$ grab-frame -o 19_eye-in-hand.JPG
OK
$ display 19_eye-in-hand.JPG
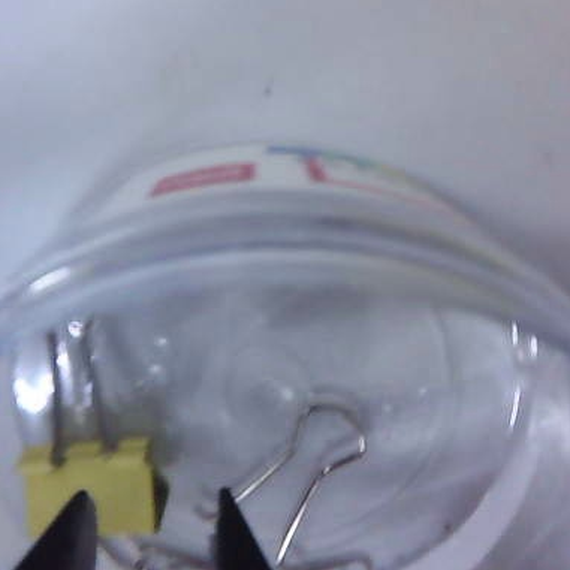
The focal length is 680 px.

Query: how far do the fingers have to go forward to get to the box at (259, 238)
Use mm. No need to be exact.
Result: 39 millimeters
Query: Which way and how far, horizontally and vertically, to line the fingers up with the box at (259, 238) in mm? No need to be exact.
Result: right: 15 millimeters and up: 19 millimeters
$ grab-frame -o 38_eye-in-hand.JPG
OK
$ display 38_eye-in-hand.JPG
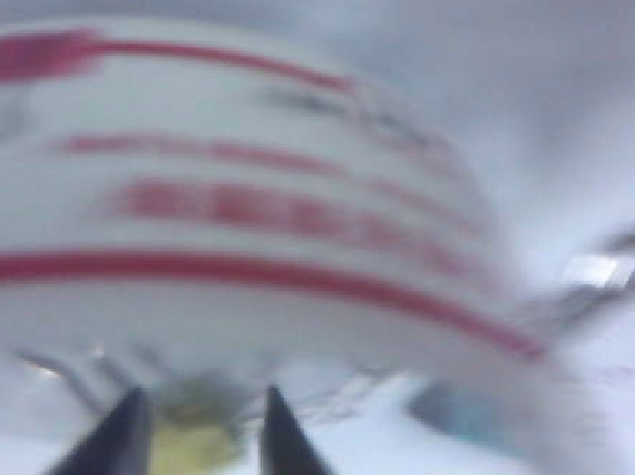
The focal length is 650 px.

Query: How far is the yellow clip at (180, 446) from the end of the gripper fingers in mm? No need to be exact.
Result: 32 millimeters
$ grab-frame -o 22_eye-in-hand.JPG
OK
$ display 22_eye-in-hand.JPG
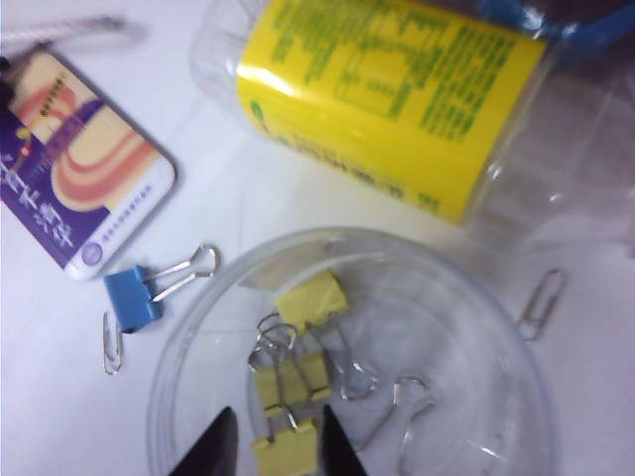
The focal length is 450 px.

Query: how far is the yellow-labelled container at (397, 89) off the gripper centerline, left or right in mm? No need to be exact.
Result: right: 29 millimeters
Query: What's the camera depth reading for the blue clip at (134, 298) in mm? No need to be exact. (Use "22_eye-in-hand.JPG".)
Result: 191 millimeters
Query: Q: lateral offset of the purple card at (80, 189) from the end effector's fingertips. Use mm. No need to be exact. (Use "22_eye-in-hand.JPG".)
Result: left: 107 millimeters
